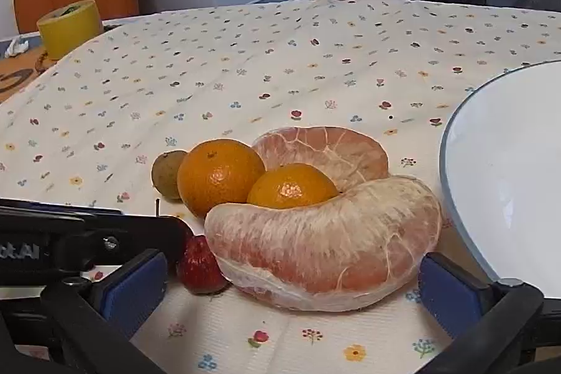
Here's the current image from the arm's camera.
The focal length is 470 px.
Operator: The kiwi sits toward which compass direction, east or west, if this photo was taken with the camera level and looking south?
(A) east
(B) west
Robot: (A)
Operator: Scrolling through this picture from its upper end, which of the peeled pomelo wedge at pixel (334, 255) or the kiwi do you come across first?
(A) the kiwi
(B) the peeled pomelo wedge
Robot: (A)
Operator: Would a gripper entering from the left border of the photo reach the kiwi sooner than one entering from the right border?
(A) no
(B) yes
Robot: (B)
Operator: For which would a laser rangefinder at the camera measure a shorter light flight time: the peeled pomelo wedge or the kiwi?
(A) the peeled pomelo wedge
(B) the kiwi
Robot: (A)
